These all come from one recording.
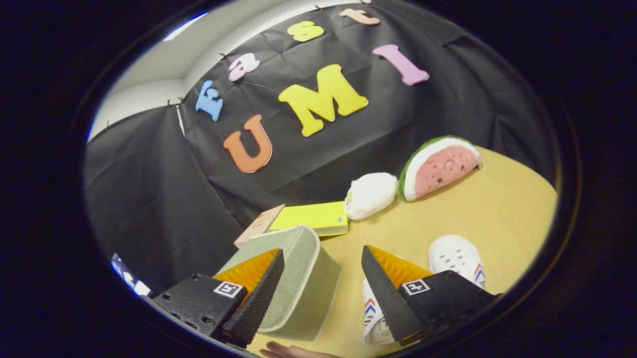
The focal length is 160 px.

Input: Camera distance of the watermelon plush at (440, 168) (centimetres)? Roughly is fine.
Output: The picture puts the watermelon plush at (440, 168) at a depth of 36 centimetres.
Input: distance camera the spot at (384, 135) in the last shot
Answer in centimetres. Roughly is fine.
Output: The depth of the spot at (384, 135) in the last shot is 66 centimetres.
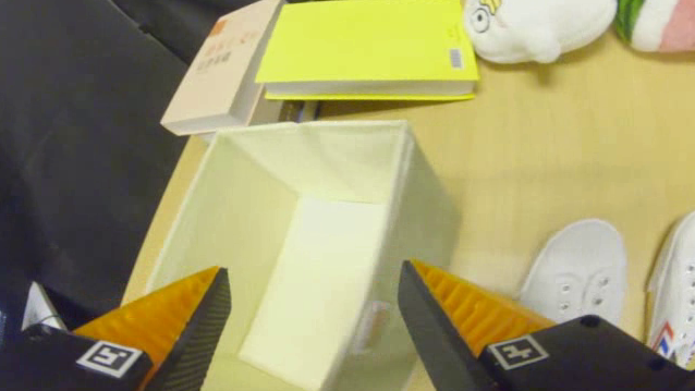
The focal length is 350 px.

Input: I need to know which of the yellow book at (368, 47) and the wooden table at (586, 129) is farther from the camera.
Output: Out of the yellow book at (368, 47) and the wooden table at (586, 129), the one further from the camera is the yellow book.
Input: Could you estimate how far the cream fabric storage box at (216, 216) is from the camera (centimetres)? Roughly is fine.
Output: The estimated depth of the cream fabric storage box at (216, 216) from the camera is 31 centimetres.
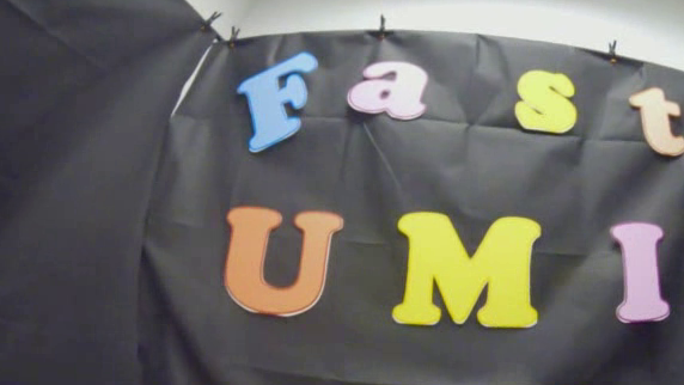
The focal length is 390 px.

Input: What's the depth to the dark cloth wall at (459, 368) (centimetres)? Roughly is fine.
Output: The z-distance from the camera to the dark cloth wall at (459, 368) is 79 centimetres.
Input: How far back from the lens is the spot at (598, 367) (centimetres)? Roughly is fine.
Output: Along the camera's viewing axis, the spot at (598, 367) is 70 centimetres out.
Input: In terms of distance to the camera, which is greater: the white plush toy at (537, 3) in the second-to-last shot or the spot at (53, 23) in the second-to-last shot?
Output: Depth comparison of the white plush toy at (537, 3) in the second-to-last shot and the spot at (53, 23) in the second-to-last shot: the farther is the spot at (53, 23) in the second-to-last shot.
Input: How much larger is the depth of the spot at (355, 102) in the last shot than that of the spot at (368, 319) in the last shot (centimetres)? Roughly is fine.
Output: The extra depth of the spot at (355, 102) in the last shot over the spot at (368, 319) in the last shot is 23 centimetres.
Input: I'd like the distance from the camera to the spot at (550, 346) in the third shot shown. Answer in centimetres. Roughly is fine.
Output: The camera depth at the spot at (550, 346) in the third shot shown is 76 centimetres.
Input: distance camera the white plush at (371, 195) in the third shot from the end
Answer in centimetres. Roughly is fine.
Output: In camera coordinates, the white plush at (371, 195) in the third shot from the end has a depth of 43 centimetres.
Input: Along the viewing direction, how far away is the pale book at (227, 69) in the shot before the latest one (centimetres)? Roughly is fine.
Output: The pale book at (227, 69) in the shot before the latest one has a depth from the camera of 44 centimetres.
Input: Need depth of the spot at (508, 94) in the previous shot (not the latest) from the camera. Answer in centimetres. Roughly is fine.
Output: The spot at (508, 94) in the previous shot (not the latest) has a depth from the camera of 35 centimetres.
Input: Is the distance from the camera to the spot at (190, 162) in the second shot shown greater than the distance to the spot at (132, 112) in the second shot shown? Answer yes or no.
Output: no
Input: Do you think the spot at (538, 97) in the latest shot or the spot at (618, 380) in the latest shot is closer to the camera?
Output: When the spot at (538, 97) in the latest shot and the spot at (618, 380) in the latest shot are compared by distance to the camera, the closer is the spot at (618, 380) in the latest shot.
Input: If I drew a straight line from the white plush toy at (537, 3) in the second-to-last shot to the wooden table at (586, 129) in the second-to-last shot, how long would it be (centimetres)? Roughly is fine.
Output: Measured in 3D, the distance from the white plush toy at (537, 3) in the second-to-last shot to the wooden table at (586, 129) in the second-to-last shot is 16 centimetres.
